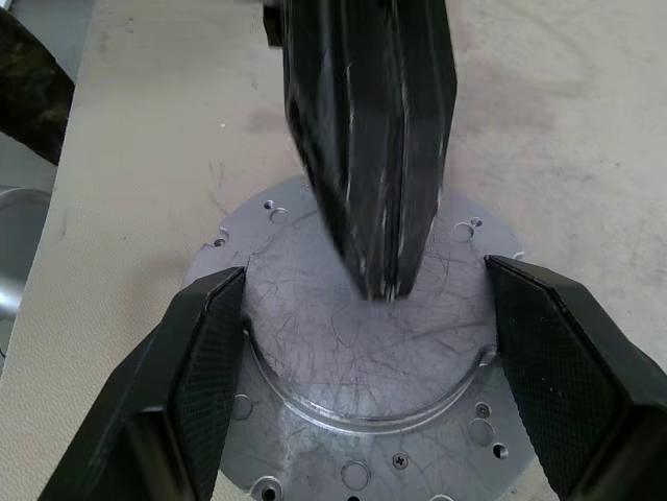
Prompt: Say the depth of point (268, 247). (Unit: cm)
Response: 10.7 cm

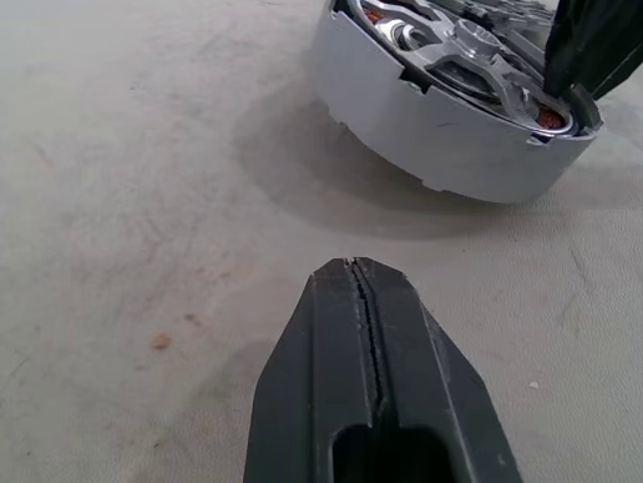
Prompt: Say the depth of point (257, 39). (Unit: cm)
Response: 21.1 cm

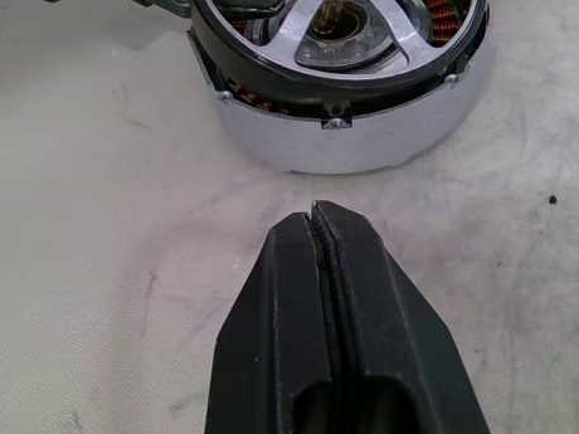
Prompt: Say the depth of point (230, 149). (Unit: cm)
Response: 16.6 cm

